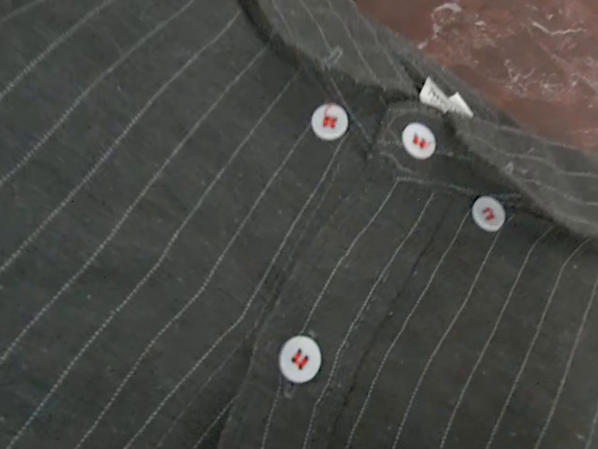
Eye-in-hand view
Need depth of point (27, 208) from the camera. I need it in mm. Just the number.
153

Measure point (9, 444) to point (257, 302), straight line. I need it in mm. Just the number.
61

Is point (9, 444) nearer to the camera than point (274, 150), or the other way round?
point (9, 444)

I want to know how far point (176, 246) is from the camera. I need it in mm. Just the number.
160

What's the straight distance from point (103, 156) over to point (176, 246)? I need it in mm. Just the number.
27

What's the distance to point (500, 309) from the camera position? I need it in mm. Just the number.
163

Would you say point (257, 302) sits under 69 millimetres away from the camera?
no

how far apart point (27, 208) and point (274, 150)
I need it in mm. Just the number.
64

